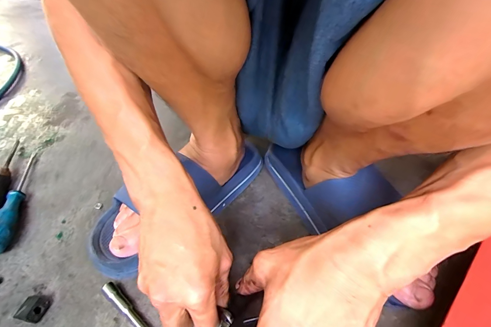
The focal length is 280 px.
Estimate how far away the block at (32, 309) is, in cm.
29.5
